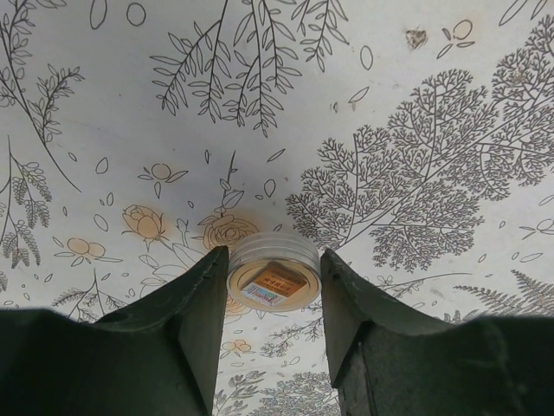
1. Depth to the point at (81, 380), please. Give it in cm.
Estimated at 4.4 cm.
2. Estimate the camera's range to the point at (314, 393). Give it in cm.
25.2 cm.
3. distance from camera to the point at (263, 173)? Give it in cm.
Looks like 13.6 cm.
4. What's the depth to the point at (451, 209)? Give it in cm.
14.6 cm, roughly.
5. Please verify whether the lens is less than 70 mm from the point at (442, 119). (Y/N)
N
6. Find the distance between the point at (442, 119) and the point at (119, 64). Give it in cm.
Roughly 11.4 cm.
